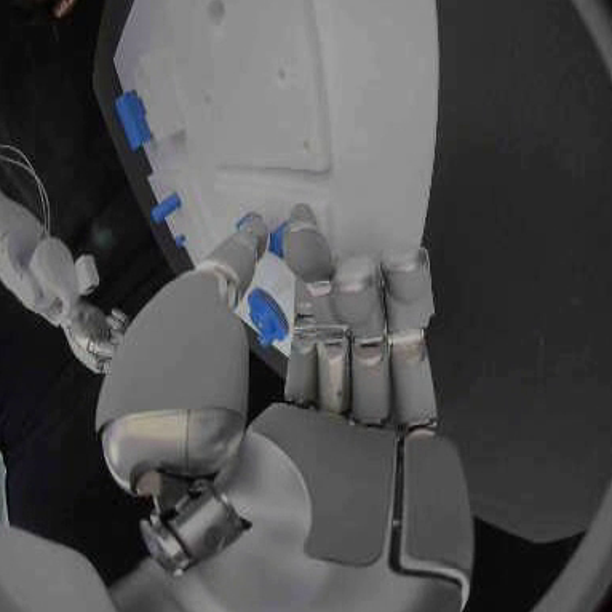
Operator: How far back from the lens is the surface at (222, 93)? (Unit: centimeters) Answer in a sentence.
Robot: The surface at (222, 93) sits about 10.4 cm away.
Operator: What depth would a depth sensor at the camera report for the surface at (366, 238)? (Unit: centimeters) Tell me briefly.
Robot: Close to 12.1 cm.
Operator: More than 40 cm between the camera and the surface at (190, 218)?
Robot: no
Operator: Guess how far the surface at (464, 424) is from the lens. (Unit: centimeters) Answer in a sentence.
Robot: That's 16.3 cm.
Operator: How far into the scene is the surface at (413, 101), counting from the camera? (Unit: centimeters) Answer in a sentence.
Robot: It's roughly 6.7 cm from the lens.
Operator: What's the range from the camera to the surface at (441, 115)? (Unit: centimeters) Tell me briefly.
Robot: 6.5 cm from the camera.
